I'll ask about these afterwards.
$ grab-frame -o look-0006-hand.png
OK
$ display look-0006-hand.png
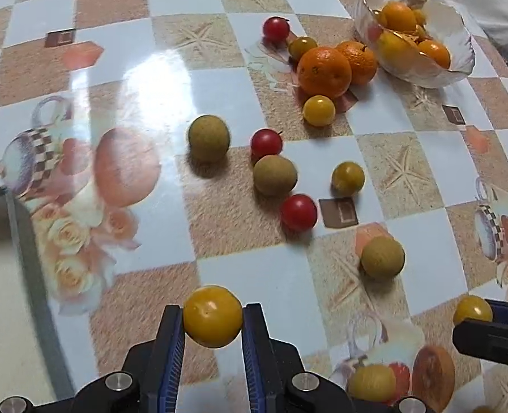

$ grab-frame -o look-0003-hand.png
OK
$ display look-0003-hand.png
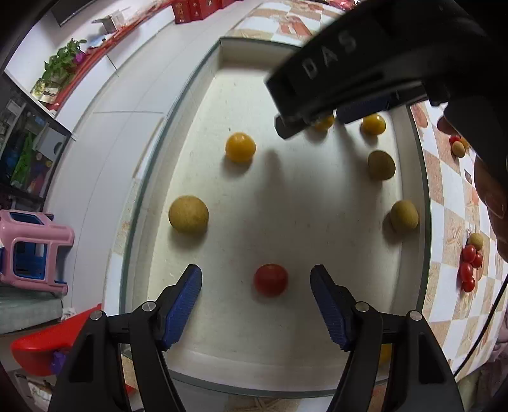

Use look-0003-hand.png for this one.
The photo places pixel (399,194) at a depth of 14.7 cm.
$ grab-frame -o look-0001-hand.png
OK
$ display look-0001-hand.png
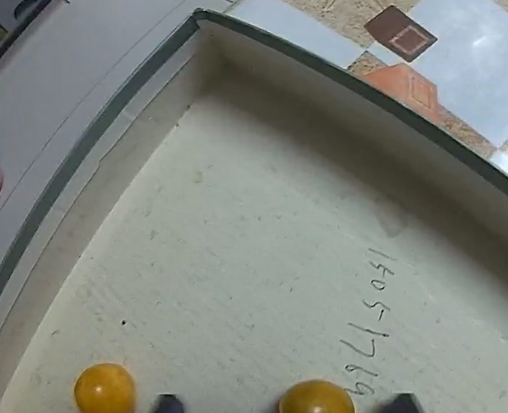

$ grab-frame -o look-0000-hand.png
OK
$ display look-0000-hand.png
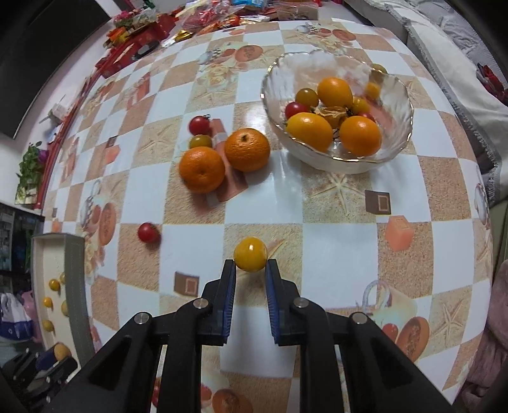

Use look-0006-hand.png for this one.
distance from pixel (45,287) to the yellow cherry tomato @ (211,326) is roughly 11.2 cm
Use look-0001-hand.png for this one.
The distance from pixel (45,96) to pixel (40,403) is 109.9 cm.
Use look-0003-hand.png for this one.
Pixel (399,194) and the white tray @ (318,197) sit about 8.9 cm from each other.
